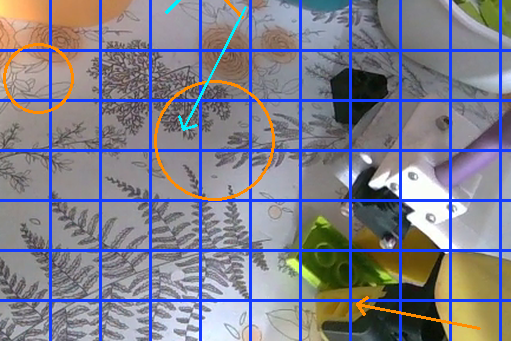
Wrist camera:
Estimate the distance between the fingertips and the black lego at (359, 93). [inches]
9.0 inches.
